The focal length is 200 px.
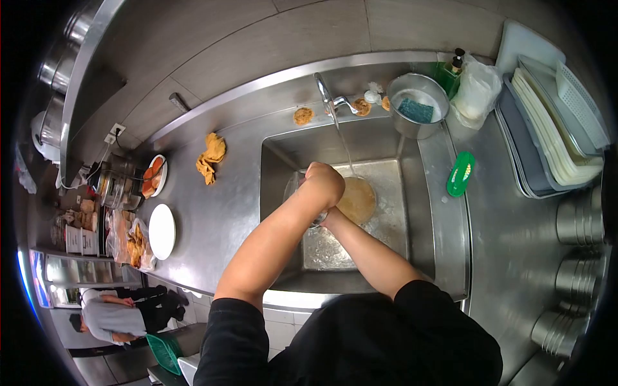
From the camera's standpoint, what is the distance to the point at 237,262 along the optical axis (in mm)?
281

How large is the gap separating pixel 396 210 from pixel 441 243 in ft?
1.276

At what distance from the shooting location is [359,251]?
16.44 inches

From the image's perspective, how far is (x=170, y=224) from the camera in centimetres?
65.9

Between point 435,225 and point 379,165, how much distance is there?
0.480 meters

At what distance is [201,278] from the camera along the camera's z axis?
0.643 meters

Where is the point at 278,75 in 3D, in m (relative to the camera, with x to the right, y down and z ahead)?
(-0.116, -0.361, 0.509)

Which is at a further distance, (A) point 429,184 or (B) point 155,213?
(B) point 155,213

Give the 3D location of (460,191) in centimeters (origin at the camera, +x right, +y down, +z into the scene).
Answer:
(38.2, -1.1, 42.7)

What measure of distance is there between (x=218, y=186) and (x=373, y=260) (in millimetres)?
600

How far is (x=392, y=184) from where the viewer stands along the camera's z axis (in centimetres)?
86.5

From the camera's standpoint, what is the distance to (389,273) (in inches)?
14.62

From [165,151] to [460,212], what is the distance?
4.348 ft

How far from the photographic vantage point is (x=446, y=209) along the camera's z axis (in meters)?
0.463

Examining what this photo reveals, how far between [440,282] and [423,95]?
553 millimetres

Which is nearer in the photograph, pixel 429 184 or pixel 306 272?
pixel 429 184

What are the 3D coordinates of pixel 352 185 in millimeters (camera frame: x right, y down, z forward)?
(143, -41, 782)

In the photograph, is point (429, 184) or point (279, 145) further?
point (279, 145)

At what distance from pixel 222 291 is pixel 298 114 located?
579 mm

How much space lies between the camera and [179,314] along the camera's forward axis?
168.2cm

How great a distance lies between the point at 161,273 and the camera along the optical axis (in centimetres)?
73.0
